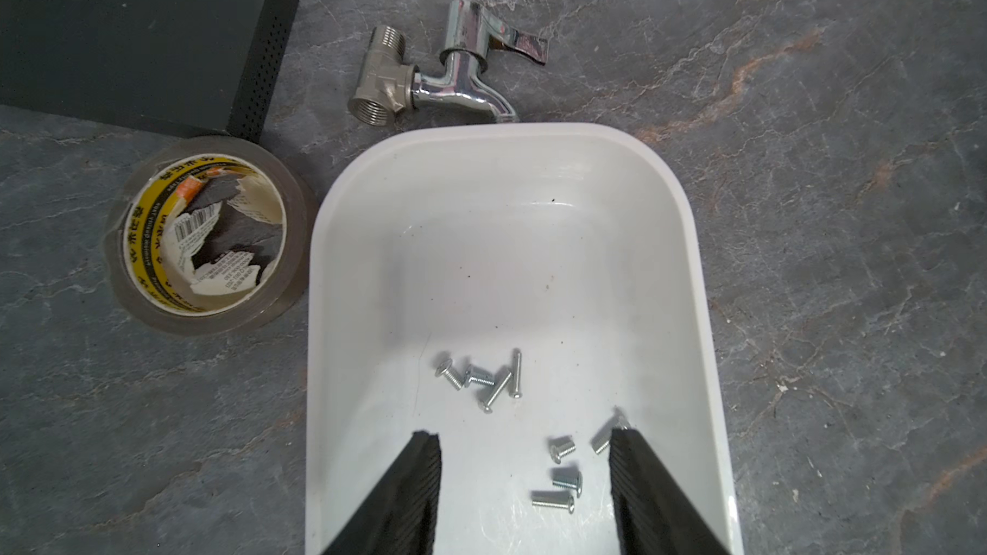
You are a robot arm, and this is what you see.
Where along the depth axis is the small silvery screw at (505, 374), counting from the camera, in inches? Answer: 8.0
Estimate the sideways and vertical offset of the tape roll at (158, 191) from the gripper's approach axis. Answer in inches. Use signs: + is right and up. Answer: (-7.6, 1.0)
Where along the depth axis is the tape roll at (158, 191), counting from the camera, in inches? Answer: 7.6
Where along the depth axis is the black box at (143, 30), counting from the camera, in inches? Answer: 7.8
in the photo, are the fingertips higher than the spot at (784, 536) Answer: yes
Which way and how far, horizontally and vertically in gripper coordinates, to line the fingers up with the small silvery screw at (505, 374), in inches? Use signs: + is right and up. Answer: (-0.3, -2.5)
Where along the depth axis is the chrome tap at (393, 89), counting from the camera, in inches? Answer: 8.1
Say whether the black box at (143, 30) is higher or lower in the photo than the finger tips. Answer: higher
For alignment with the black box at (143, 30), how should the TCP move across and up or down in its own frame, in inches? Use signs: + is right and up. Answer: (-8.1, 3.8)
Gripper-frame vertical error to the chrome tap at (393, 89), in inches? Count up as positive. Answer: 2.8
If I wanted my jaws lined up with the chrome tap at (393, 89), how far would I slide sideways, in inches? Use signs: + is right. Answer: -2.8
